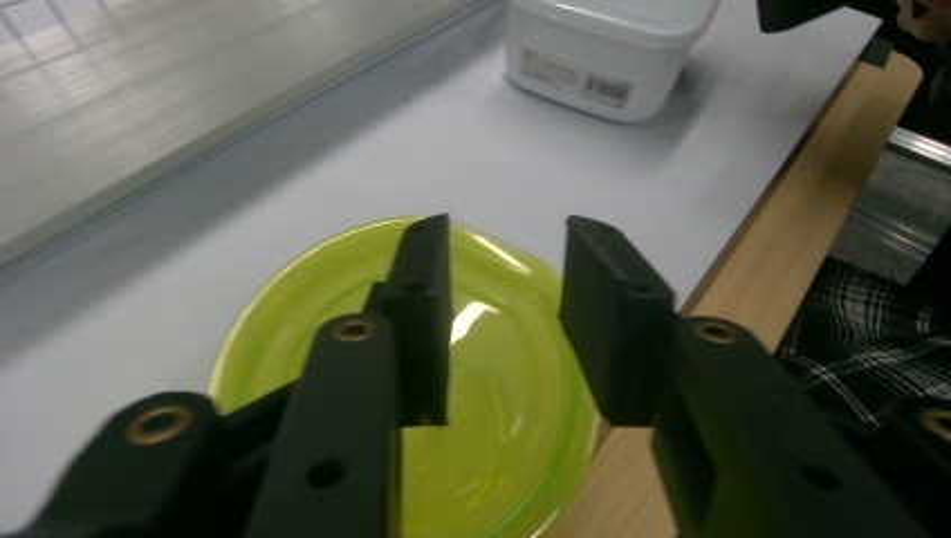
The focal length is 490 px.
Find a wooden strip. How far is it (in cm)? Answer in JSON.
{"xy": [741, 236], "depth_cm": 26.6}
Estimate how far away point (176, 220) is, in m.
0.239
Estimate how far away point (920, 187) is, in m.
1.207
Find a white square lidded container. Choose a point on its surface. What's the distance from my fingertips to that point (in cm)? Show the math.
Where the fingertips would meet: at (519, 277), depth: about 11.2 cm
White square lidded container: at (611, 52), depth: about 26.3 cm
Ahead = object depth - fingertip depth = 26.3 - 11.2 = 15.1 cm
Right of the fingertips: about 6.4 cm
Down from the fingertips: about -12.0 cm
Total distance = sqrt(ahead^2 + right^2 + down^2) = sqrt(15.1^2 + 6.4^2 + (-12.0)^2) = 20.3 cm
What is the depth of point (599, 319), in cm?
9.1
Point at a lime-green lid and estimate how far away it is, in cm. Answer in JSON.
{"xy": [494, 379], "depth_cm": 17.8}
